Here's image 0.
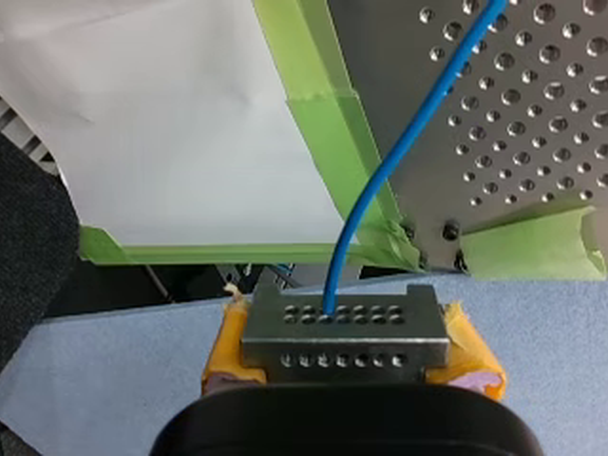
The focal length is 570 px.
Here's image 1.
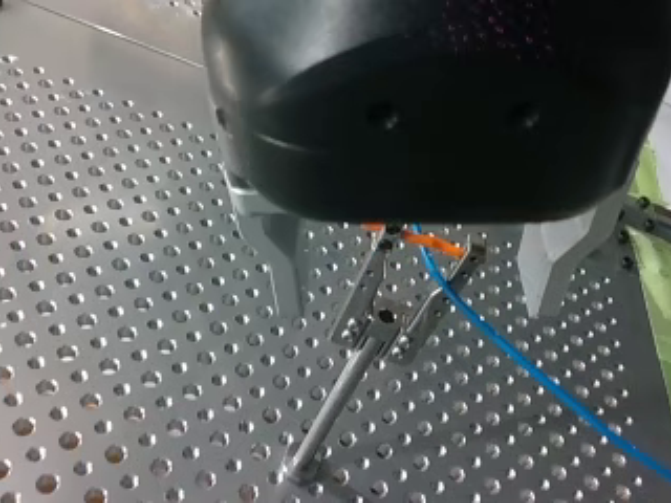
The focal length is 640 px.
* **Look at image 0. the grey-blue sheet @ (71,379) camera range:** 57 centimetres.
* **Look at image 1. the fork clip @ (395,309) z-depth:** 22 centimetres.
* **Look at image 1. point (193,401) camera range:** 31 centimetres.
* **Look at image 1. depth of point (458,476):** 32 centimetres.
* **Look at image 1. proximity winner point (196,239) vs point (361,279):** Point (361,279).
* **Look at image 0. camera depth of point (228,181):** 41 centimetres.
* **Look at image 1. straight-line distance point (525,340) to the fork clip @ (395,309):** 21 centimetres.
